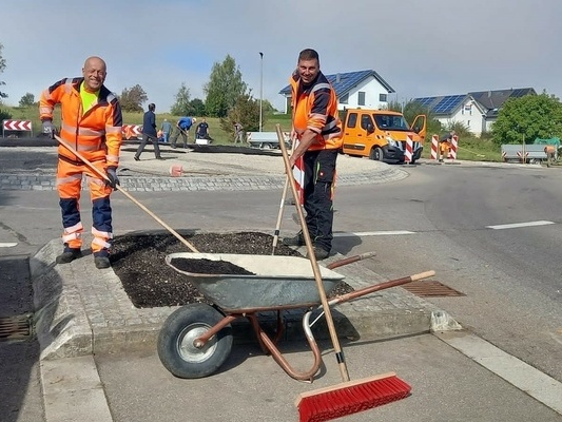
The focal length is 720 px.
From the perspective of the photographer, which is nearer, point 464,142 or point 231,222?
point 231,222

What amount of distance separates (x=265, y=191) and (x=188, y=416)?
11708 mm

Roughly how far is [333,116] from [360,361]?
3.03 meters

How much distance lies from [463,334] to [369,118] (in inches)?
931

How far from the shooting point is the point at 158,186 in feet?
48.3

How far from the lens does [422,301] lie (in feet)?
19.4

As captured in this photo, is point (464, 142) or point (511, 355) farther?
point (464, 142)

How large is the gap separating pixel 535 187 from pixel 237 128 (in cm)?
3322

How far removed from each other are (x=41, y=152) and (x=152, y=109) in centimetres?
405

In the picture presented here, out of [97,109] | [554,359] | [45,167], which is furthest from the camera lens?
[45,167]

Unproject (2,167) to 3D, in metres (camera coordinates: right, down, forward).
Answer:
(-6.65, -1.05, 17.06)

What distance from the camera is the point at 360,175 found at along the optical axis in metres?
19.7

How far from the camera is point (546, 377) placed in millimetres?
4717

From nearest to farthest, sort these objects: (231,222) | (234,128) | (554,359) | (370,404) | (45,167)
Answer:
(370,404), (554,359), (231,222), (45,167), (234,128)

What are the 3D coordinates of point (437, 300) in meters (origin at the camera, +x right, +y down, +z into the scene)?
(1.44, 0.82, 6.64)

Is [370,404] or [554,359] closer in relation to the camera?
[370,404]

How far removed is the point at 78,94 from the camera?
6337mm

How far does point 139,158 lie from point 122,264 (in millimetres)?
15942

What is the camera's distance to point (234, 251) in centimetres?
676

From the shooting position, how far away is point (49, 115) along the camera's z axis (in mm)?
6521

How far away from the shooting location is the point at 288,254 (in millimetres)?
6826

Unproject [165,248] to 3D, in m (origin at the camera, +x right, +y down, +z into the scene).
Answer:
(-1.13, 0.37, 6.99)

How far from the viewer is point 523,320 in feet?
20.1
